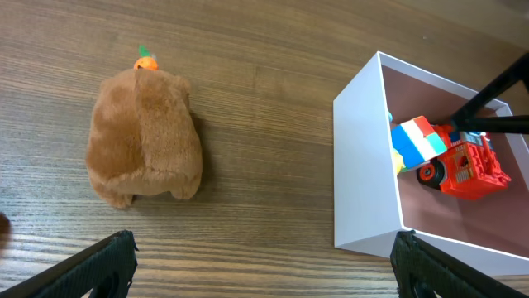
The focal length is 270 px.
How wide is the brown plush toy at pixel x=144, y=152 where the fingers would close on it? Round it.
7 cm
